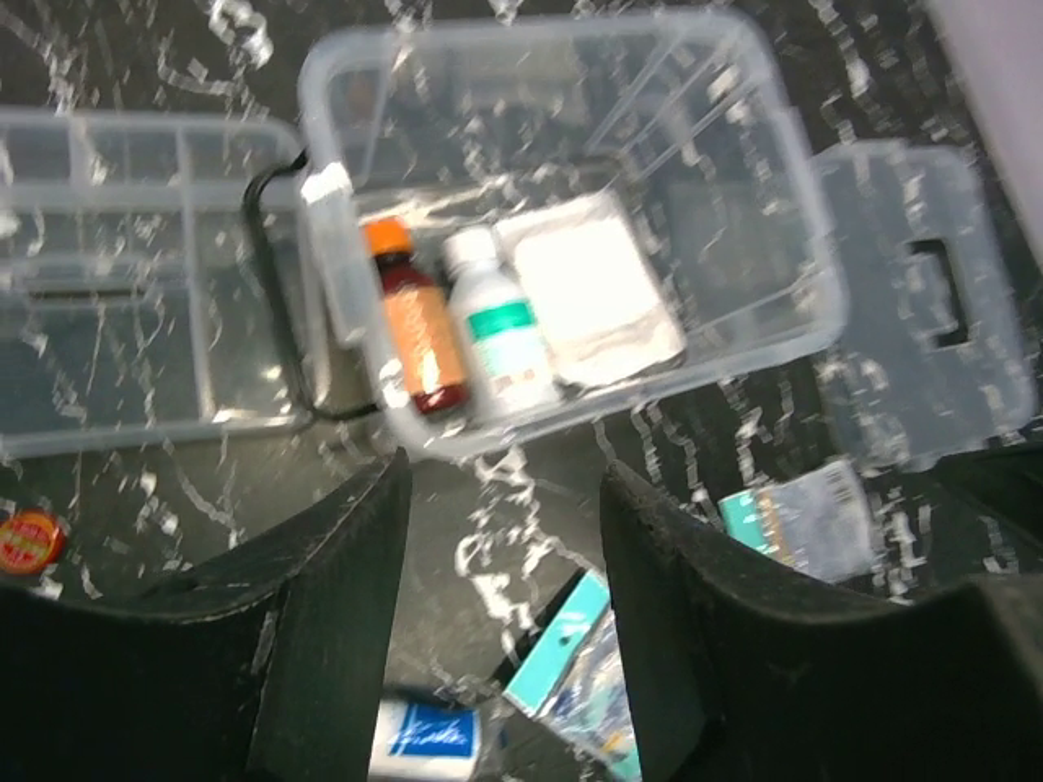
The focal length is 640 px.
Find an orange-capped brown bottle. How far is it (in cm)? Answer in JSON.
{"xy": [419, 334], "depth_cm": 30.7}
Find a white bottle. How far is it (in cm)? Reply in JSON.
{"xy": [494, 326], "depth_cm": 32.0}
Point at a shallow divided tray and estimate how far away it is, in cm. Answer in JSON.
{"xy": [131, 310], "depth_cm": 31.1}
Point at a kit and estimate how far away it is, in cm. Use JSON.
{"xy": [750, 180], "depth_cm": 32.5}
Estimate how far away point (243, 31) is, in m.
0.348
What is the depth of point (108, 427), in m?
0.301
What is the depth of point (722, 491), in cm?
39.8
